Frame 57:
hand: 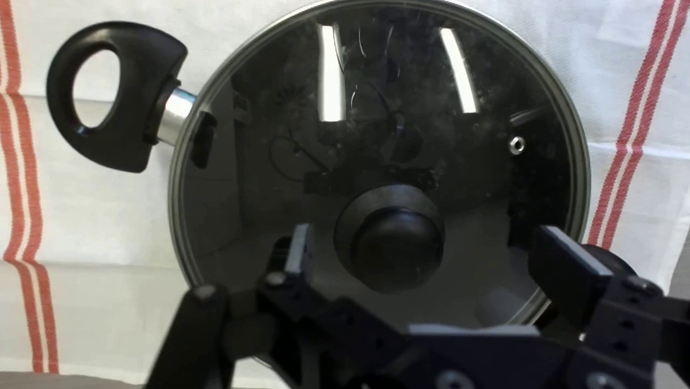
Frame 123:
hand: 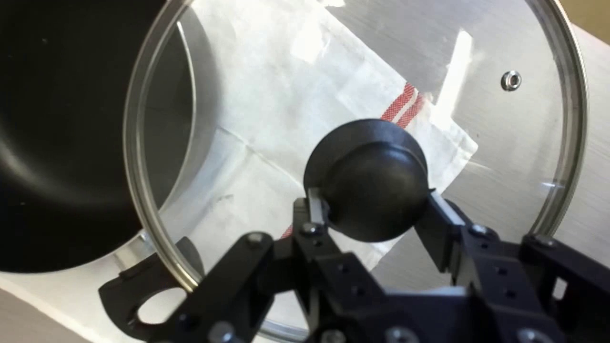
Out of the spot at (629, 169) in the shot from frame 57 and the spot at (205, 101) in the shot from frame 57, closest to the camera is the spot at (205, 101) in the shot from frame 57.
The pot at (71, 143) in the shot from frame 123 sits thirty-two centimetres from the camera.
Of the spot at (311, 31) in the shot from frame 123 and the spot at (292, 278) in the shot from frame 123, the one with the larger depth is the spot at (311, 31) in the shot from frame 123.
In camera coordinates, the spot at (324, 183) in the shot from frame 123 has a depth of fifteen centimetres.
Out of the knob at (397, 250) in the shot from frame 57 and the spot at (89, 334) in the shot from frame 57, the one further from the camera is the spot at (89, 334) in the shot from frame 57.
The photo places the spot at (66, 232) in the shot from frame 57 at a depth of thirty-four centimetres.
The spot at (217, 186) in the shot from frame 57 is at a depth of twenty-two centimetres.
